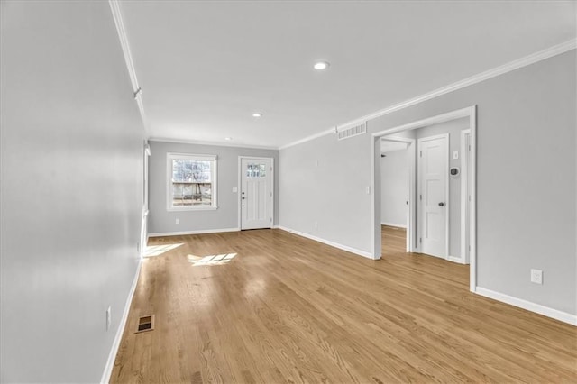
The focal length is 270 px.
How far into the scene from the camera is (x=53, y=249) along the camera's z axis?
2.92 ft

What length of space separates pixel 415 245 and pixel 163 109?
5.07m

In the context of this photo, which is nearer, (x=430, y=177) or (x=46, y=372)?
(x=46, y=372)

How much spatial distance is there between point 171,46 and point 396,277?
3724mm

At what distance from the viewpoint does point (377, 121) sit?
14.8 ft

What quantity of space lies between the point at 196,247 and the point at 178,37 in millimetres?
4168

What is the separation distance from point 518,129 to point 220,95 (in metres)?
3.43

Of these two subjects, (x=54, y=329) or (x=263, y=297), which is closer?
(x=54, y=329)

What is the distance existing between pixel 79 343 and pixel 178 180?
626 cm

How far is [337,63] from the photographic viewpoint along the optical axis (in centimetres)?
280

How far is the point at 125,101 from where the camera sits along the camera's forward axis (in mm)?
2564

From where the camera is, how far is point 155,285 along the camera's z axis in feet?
11.1

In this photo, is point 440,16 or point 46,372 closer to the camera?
point 46,372

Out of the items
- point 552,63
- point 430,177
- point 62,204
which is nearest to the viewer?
point 62,204

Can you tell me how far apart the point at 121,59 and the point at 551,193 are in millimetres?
4003

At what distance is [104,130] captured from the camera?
1.65 meters

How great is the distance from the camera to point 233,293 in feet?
10.2

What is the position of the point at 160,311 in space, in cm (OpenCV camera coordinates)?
(-125, 116, 265)

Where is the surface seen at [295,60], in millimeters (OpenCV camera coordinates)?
(68, -1316, 2744)

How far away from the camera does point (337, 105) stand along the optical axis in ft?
13.5

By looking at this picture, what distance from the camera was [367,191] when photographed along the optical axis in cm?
473

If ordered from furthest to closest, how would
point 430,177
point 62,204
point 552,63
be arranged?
point 430,177 → point 552,63 → point 62,204

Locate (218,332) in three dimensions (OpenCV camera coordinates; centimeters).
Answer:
(-58, 116, 226)
